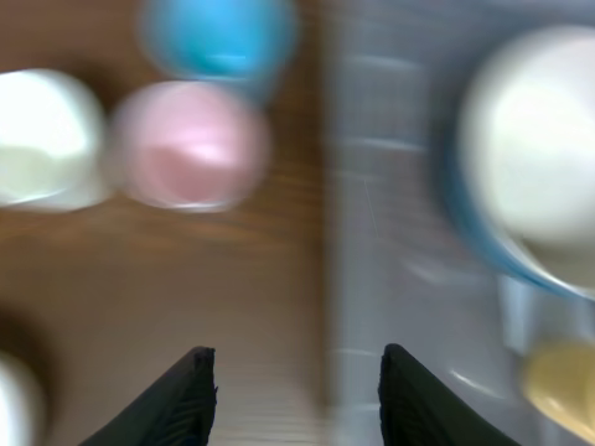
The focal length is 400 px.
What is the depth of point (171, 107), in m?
0.238
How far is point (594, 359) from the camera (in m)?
0.250
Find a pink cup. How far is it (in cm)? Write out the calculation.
Position in the image: (192, 134)
Opposite edges: (193, 82), (193, 211)
Size in the image = 211 − 82 = 129 px
True size ≈ 7.8 cm
Depth = focal length × true size / size in the image = 400 × 7.8 / 129 = 24.2 cm
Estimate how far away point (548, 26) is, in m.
0.361
